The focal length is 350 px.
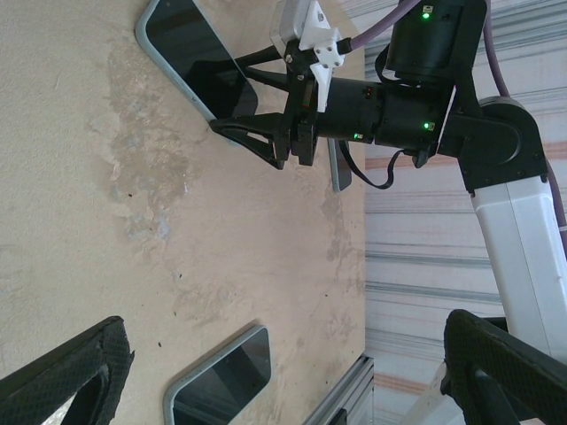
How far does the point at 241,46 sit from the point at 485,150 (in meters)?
0.269

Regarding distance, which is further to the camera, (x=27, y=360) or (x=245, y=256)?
(x=245, y=256)

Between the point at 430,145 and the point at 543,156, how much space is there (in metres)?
0.086

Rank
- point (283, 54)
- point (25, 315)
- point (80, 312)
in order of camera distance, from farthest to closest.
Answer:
point (283, 54)
point (80, 312)
point (25, 315)

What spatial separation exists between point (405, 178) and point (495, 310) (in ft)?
1.101

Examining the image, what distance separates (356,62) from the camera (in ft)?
2.381

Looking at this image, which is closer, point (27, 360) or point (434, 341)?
point (27, 360)

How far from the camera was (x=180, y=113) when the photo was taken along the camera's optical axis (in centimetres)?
30.5

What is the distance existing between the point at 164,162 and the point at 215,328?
17.1cm

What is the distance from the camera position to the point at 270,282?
0.435 meters

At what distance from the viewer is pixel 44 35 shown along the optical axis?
0.210 m

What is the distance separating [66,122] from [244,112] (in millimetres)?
188

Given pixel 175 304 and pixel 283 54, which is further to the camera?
pixel 175 304

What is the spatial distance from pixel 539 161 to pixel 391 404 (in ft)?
2.437

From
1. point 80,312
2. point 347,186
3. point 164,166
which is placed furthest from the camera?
point 347,186

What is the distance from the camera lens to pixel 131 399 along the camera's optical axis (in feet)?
0.859

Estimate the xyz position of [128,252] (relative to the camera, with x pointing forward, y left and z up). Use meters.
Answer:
(0.261, 0.115, -0.032)

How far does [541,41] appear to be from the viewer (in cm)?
66.6

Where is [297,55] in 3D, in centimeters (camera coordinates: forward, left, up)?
(25.0, -1.3, 11.3)

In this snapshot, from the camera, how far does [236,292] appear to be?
374 millimetres

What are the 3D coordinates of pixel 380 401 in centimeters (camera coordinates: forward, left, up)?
(83.2, -24.4, -46.5)

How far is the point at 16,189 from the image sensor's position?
0.197 metres

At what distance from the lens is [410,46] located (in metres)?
0.273
